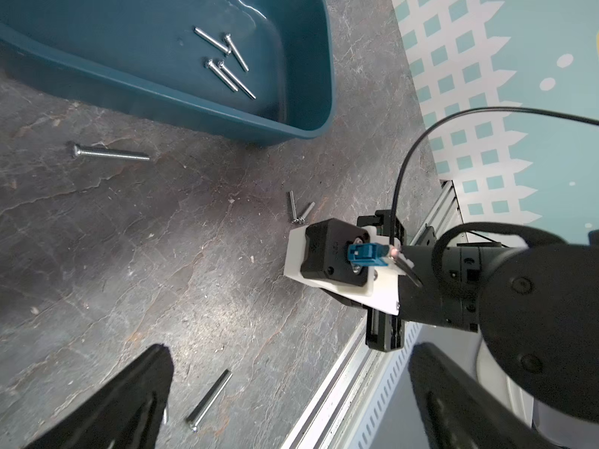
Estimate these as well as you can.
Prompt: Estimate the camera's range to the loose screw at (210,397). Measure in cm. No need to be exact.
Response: The depth is 19 cm.

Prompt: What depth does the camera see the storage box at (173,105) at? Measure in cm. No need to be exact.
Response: That's 14 cm.

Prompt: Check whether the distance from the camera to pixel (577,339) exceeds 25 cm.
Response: No.

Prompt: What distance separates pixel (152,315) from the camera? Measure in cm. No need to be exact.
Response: I'd say 17 cm.

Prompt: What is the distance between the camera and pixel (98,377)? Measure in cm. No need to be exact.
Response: Maybe 15 cm.

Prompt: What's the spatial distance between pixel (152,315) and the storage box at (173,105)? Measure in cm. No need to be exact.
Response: The distance is about 13 cm.

